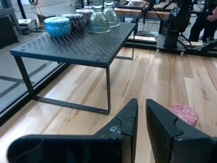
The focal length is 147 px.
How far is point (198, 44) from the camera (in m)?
0.675
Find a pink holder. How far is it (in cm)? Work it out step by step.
Position in the image: (182, 113)
Endpoints: (172, 104), (197, 120)
Size in the image = √((197 − 172)² + (120 − 104)²) = 30 px
Actual size ≈ 6.0 cm
Distance = focal length × actual size / size in the image = 147 × 6.0 / 30 = 29.4 cm
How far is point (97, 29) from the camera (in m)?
0.419
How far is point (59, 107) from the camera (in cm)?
35.8
